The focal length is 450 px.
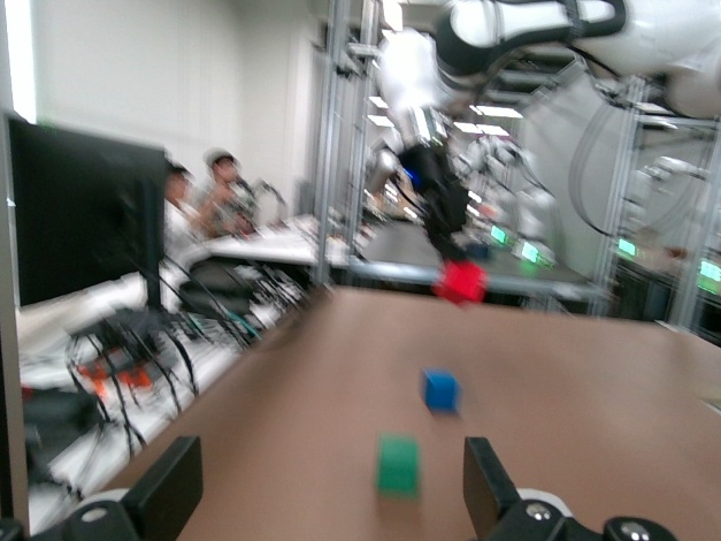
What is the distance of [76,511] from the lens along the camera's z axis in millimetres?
104

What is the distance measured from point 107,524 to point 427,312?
1.278m

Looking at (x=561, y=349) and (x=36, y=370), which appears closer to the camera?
(x=36, y=370)

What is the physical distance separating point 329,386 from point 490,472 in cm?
70.8

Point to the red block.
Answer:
(461, 282)

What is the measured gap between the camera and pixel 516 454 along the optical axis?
25.10 inches

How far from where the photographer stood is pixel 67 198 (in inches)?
32.03

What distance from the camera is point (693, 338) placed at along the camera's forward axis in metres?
1.295

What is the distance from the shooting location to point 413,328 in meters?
1.182

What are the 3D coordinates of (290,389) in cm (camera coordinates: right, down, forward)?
(-12.3, 20.9, 78.0)

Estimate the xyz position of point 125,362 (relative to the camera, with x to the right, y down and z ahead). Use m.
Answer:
(-0.401, 0.156, 0.756)

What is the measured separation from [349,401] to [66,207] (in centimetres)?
62.0

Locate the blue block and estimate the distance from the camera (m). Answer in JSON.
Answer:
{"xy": [439, 390], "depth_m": 0.750}

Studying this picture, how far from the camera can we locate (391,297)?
149.1cm

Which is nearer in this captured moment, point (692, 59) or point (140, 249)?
point (692, 59)

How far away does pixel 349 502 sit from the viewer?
1.683 ft

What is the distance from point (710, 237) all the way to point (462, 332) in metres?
0.869

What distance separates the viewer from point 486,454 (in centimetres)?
13.3

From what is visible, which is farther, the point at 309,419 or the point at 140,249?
the point at 140,249
